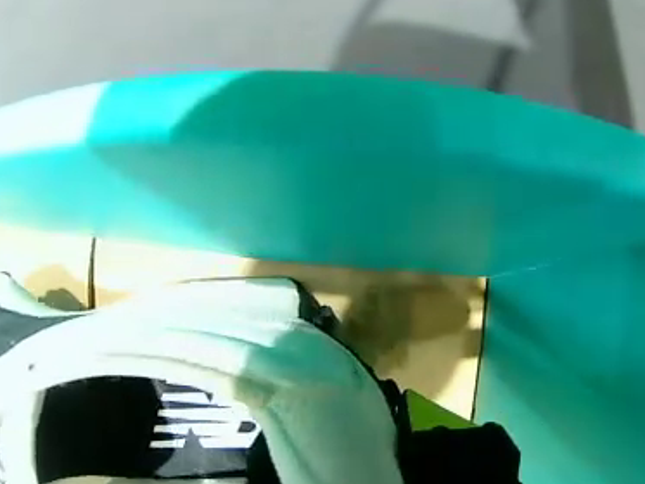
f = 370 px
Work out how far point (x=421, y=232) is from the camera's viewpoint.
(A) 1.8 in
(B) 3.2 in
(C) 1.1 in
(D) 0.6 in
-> (B) 3.2 in
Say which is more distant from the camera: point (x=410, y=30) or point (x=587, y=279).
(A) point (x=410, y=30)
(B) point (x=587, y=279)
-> (A) point (x=410, y=30)
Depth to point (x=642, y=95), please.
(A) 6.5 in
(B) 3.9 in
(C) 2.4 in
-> (A) 6.5 in
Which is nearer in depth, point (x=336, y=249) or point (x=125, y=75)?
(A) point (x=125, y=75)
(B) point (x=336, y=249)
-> (B) point (x=336, y=249)
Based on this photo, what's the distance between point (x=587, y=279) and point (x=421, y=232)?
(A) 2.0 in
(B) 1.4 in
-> (A) 2.0 in
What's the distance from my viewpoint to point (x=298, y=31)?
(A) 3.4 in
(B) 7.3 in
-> (B) 7.3 in
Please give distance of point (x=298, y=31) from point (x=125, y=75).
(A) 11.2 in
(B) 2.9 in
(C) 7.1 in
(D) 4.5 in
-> (D) 4.5 in
